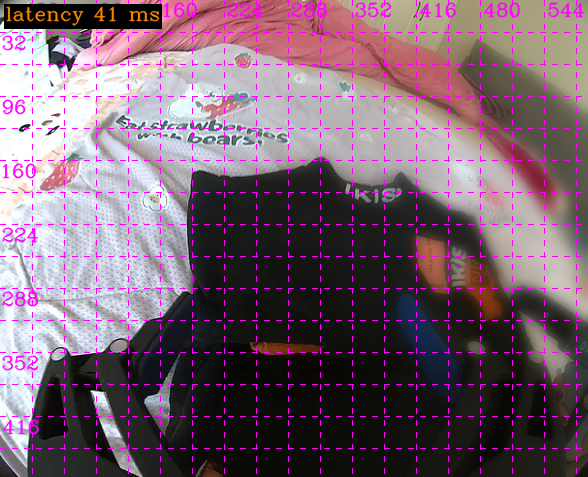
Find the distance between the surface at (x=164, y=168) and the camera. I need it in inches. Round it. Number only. 10
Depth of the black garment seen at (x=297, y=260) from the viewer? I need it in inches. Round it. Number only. 8
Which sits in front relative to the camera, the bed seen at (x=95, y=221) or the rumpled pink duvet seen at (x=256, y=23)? bed
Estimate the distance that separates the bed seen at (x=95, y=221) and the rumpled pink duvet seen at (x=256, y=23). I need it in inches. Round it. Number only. 34
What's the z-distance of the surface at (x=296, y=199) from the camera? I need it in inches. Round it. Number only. 10
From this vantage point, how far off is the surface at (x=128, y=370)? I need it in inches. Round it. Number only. 2
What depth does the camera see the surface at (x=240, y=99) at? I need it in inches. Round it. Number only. 15
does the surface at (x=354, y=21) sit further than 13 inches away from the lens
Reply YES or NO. YES
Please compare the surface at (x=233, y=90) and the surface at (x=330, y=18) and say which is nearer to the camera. surface at (x=233, y=90)
